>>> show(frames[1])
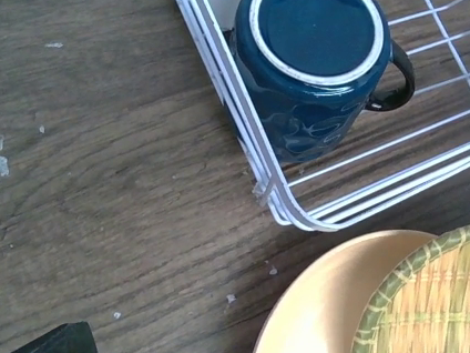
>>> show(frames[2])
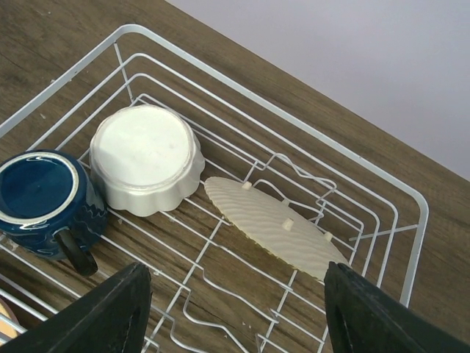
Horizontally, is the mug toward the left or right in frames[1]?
right
